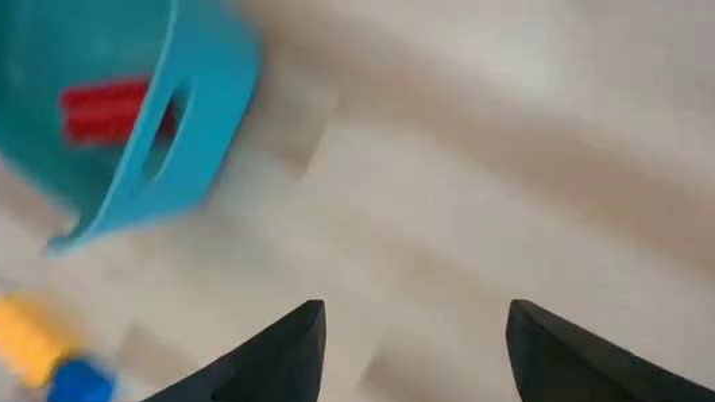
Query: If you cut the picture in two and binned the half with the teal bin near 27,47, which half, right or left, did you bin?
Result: Left
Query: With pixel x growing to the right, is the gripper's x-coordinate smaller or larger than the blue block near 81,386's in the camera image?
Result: Larger
